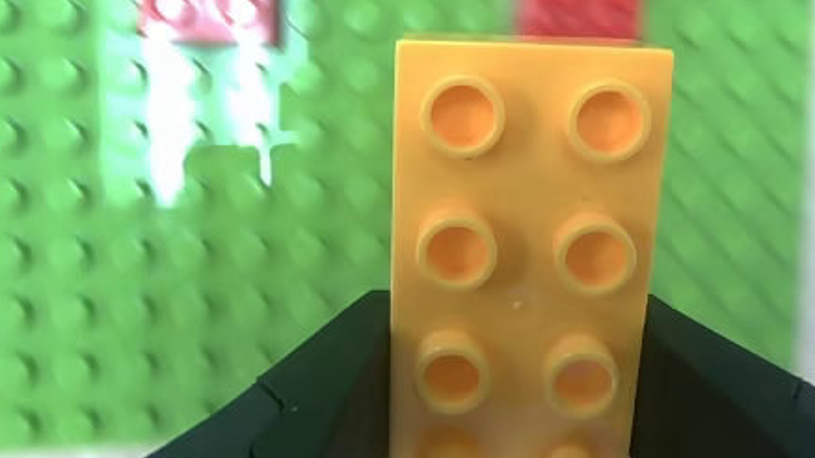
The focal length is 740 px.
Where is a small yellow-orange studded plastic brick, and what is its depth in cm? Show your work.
Location: (531, 144)
Edge pixels: (391, 277), (646, 285)
Apparent size = √((646 - 391)² + (285 - 277)²) = 255 px
True size ≈ 3.2 cm
Depth = focal length × true size / apparent size = 740 × 3.2 / 255 = 9.3 cm
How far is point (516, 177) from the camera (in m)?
0.088
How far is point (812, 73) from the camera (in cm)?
22.6
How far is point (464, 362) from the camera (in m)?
0.093
